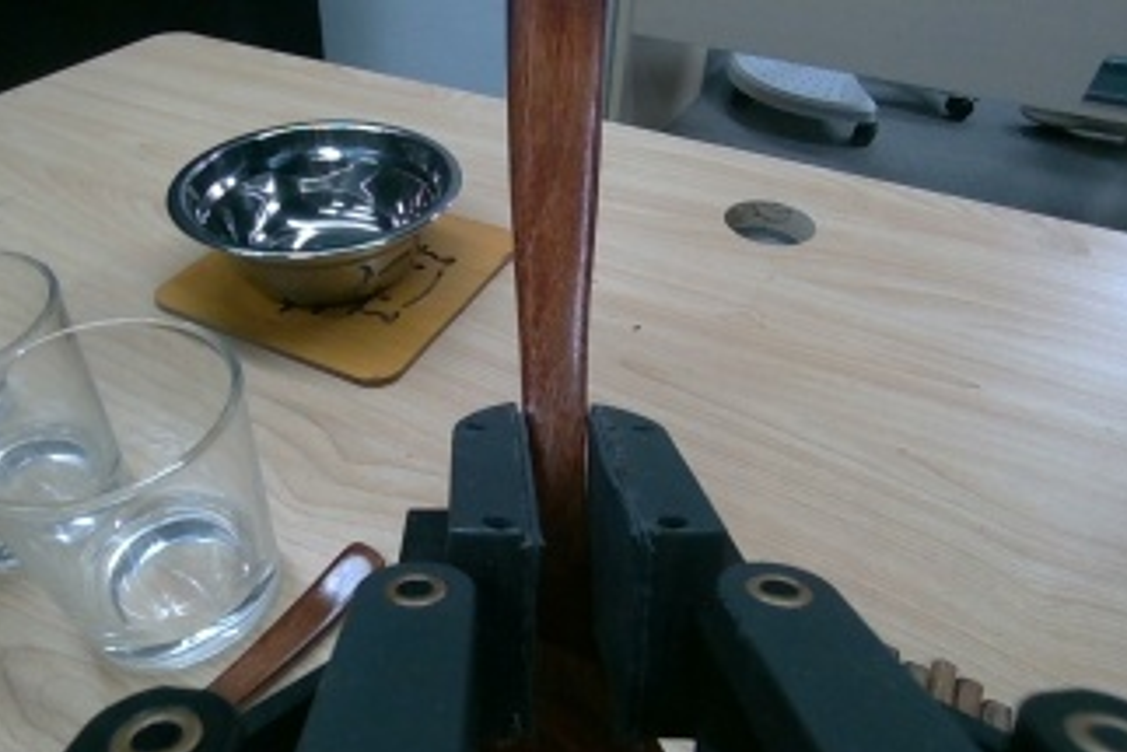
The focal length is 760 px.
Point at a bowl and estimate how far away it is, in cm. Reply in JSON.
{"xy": [313, 197], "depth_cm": 38.9}
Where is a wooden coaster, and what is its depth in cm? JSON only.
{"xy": [362, 341], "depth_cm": 34.0}
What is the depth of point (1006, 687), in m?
0.226
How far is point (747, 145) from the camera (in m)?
1.816
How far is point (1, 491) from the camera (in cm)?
21.2
